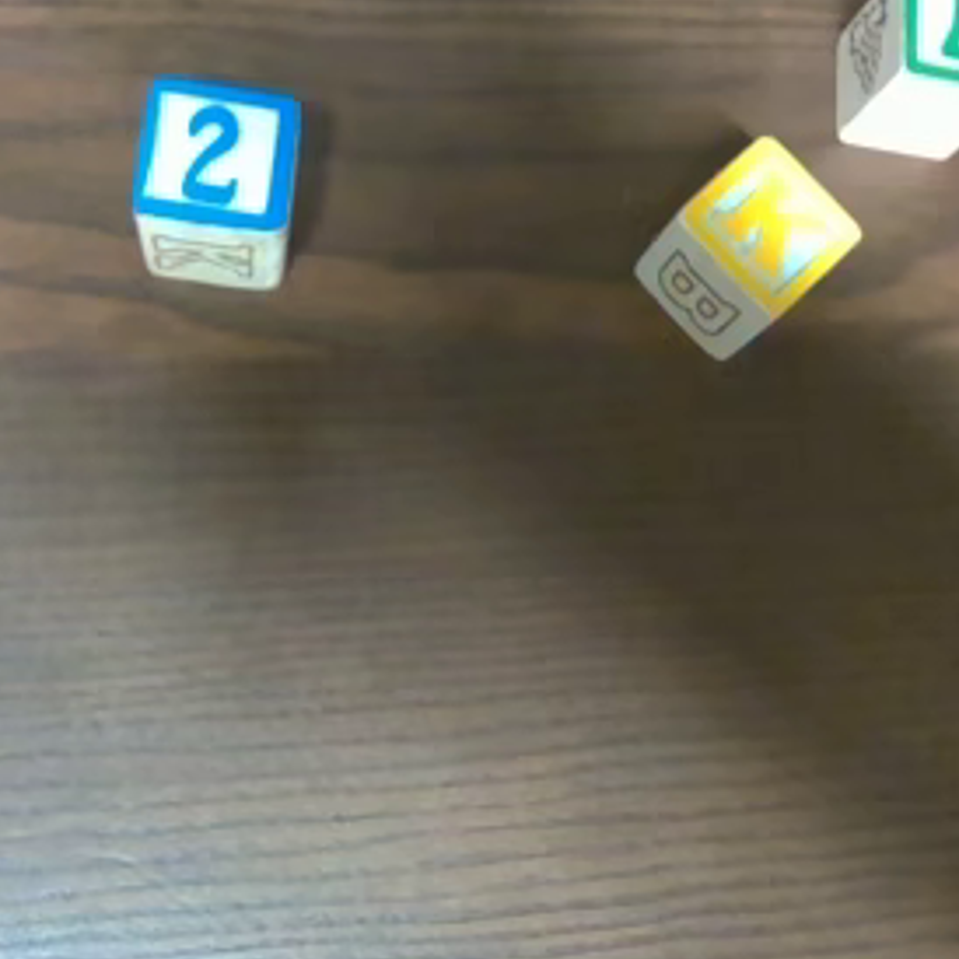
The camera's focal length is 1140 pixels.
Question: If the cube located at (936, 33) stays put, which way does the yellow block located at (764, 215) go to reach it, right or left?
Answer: Right.

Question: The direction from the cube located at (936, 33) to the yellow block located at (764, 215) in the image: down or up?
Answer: Down.

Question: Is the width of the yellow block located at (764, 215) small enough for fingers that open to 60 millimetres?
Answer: Yes.

